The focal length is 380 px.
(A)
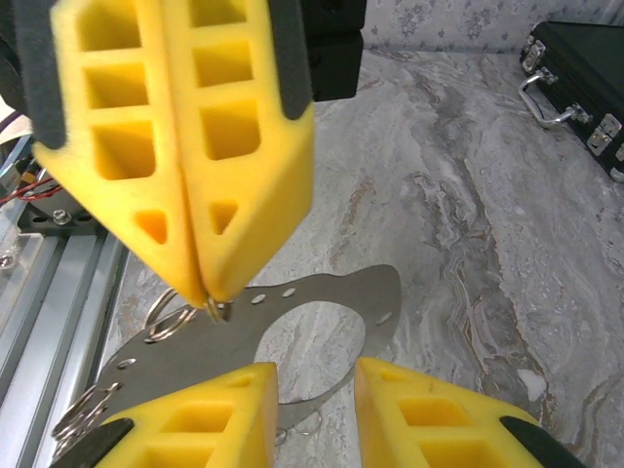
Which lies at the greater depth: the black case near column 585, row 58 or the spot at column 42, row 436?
the black case near column 585, row 58
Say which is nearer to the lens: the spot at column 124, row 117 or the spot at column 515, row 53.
the spot at column 124, row 117
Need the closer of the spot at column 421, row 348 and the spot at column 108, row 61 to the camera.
the spot at column 108, row 61
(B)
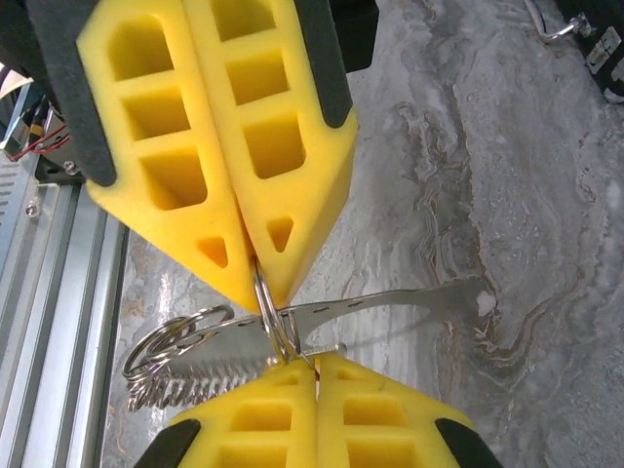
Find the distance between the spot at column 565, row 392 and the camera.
around 10.8 in
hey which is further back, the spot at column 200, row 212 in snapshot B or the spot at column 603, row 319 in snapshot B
the spot at column 603, row 319 in snapshot B
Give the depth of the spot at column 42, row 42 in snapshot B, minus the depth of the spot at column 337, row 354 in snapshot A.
-7.8 in
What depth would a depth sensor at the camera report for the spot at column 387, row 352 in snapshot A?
around 10.6 in
